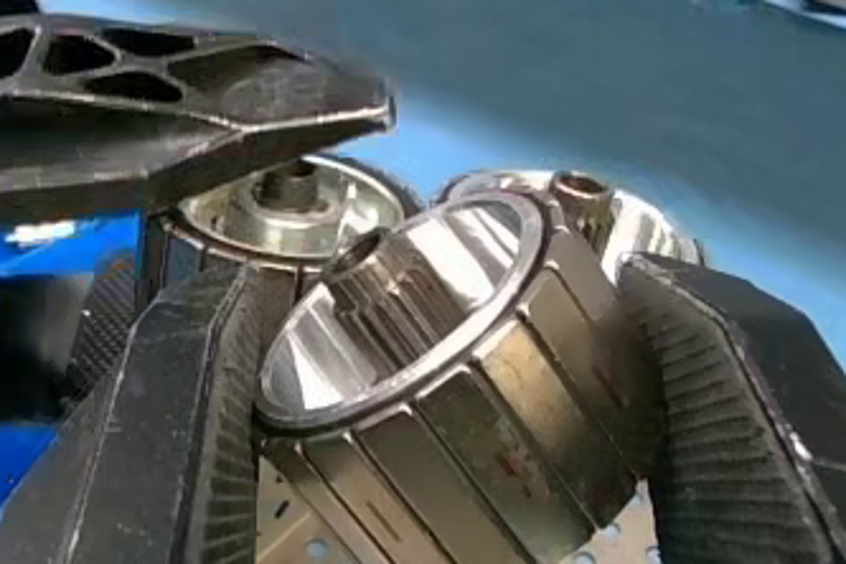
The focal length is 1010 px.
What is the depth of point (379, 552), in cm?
9.6
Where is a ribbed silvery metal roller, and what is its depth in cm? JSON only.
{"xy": [458, 402], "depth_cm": 8.6}
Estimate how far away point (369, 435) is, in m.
0.089
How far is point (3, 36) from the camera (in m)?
0.123
